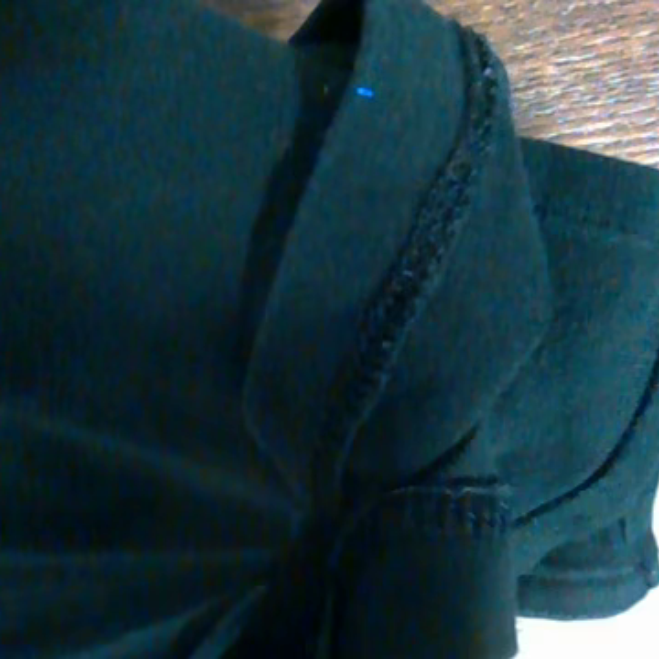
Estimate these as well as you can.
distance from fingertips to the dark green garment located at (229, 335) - 0.039 metres.
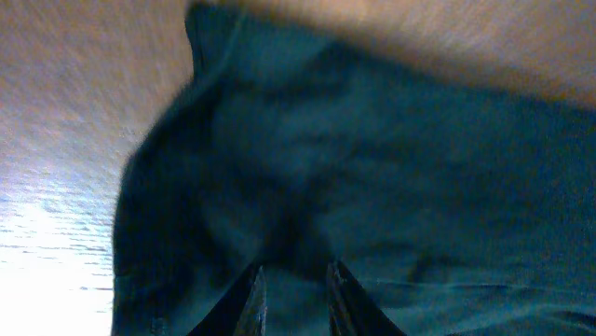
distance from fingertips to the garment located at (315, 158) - 0.048 metres.
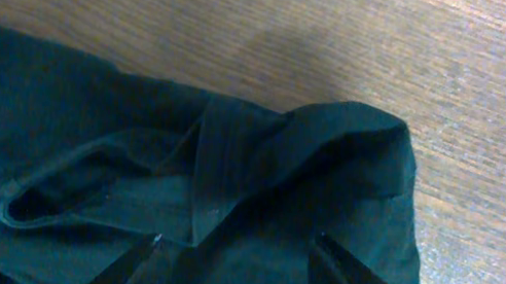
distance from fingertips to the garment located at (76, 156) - 0.098 metres.
